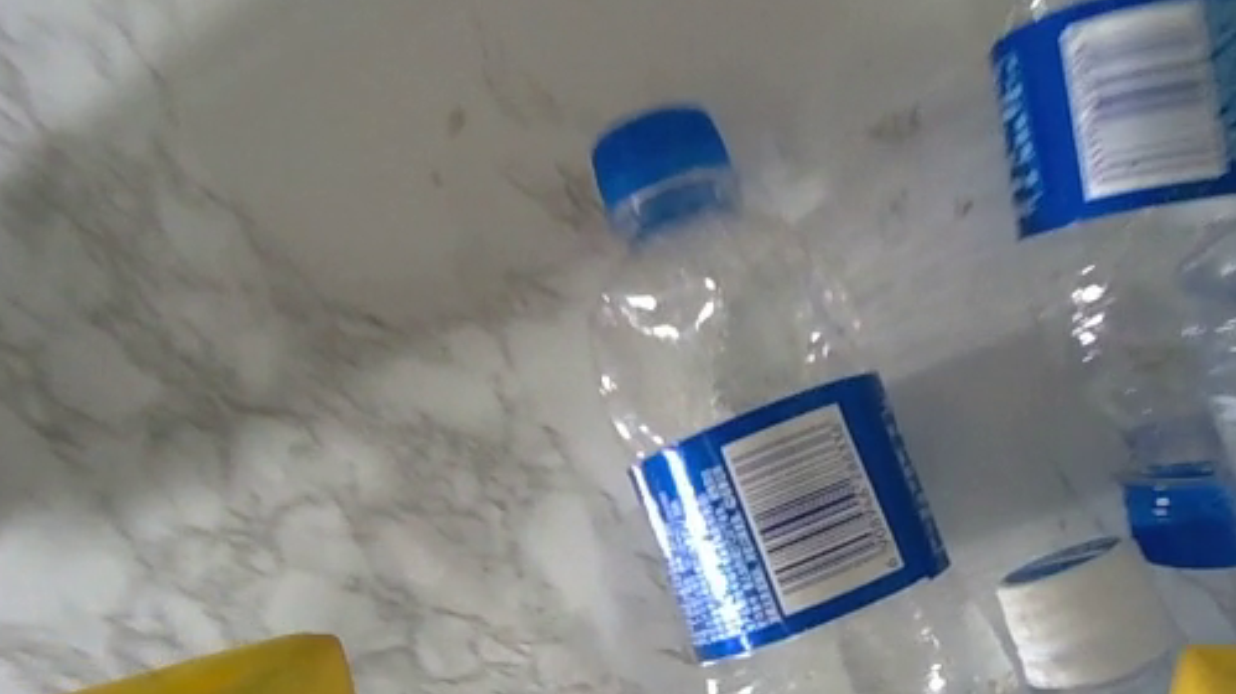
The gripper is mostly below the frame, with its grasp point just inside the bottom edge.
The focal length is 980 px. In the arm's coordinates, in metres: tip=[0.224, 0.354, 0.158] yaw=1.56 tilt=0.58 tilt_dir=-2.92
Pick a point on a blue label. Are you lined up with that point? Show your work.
Blue label: at (791, 516)
Going straight down, the gripper lands at: (834, 577)
Offset right in the image: about -0.008 m
Offset up in the image: about 0.011 m
Image right, in the arm's axes = (cos(yaw), sin(yaw)) = (cos(1.56), sin(1.56)) = (0.011, 1.000)
Image up, in the arm's axes = (-sin(yaw), cos(yaw)) = (-1.000, 0.011)
Move = offset right * image right + offset up * image up = -0.008 * (0.011, 1.000) + 0.011 * (-1.000, 0.011) = (-0.011, -0.008) m
Target = tip + move = (0.224, 0.354) + (-0.011, -0.008) = (0.213, 0.346) m
Distance to move = sqrt((-0.011)^2 + (-0.008)^2) = 0.014 m
Lined up (within 0.02 m)? 0.014 < 0.02, so yes
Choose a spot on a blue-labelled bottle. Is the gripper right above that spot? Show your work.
Blue-labelled bottle: at (863, 685)
Going straight down, the gripper lands at: (834, 577)
Offset right in the image: about 0.003 m
Offset up in the image: about -0.024 m
Image right, in the arm's axes = (cos(yaw), sin(yaw)) = (cos(1.56), sin(1.56)) = (0.011, 1.000)
Image up, in the arm's axes = (-sin(yaw), cos(yaw)) = (-1.000, 0.011)
Move = offset right * image right + offset up * image up = 0.003 * (0.011, 1.000) + (-0.024) * (-1.000, 0.011) = (0.024, 0.003) m
Target = tip + move = (0.224, 0.354) + (0.024, 0.003) = (0.248, 0.357) m
Distance to move = sqrt(0.024^2 + 0.003^2) = 0.024 m
Lined up (within 0.02 m)? 0.024 >= 0.02, so no
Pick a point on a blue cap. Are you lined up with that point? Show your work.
Blue cap: at (660, 144)
Going straight down, the gripper lands at: (834, 577)
Offset right in the image: about -0.039 m
Offset up in the image: about 0.089 m
Image right, in the arm's axes = (cos(yaw), sin(yaw)) = (cos(1.56), sin(1.56)) = (0.011, 1.000)
Image up, in the arm's axes = (-sin(yaw), cos(yaw)) = (-1.000, 0.011)
Move = offset right * image right + offset up * image up = -0.039 * (0.011, 1.000) + 0.089 * (-1.000, 0.011) = (-0.089, -0.038) m
Target = tip + move = (0.224, 0.354) + (-0.089, -0.038) = (0.135, 0.316) m
Distance to move = sqrt((-0.089)^2 + (-0.038)^2) = 0.097 m
Lined up (within 0.02 m)? 0.097 >= 0.02, so no
